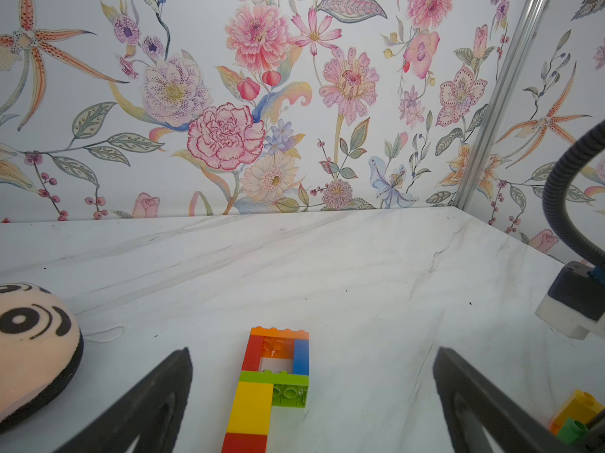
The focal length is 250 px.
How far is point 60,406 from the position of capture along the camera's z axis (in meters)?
0.233

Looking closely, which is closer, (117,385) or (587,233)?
(117,385)

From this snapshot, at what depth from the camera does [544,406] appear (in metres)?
0.266

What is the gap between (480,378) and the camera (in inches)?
2.95

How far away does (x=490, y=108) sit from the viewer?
0.732 m

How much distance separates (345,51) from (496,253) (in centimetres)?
54.4

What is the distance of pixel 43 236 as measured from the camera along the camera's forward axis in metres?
0.436

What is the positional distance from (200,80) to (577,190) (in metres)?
0.876

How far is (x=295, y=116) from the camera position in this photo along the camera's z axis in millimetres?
572

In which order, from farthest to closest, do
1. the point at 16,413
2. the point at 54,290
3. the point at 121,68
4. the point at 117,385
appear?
the point at 121,68 → the point at 54,290 → the point at 117,385 → the point at 16,413

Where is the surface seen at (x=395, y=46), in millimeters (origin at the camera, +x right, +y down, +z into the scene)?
(219, -395, 577)

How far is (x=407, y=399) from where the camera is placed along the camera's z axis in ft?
0.854

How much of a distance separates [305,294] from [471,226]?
0.546m

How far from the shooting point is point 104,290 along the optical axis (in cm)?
35.1

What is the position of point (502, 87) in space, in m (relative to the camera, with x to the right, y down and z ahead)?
(0.578, -0.376, 0.699)

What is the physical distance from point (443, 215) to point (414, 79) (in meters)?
0.358

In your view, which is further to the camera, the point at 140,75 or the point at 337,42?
the point at 337,42
